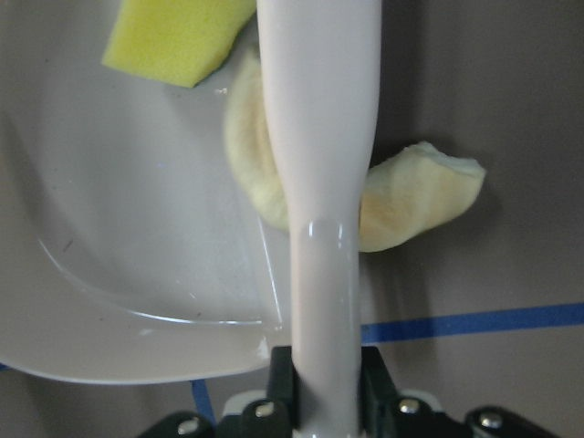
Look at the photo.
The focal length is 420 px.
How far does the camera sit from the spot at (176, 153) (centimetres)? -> 20.7
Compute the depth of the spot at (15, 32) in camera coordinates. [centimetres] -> 21.4
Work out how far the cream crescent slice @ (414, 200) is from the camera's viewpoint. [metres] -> 0.172
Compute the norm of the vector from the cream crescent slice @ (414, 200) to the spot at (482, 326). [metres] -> 0.069
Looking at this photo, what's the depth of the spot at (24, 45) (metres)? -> 0.215
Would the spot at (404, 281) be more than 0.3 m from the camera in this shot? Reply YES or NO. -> NO
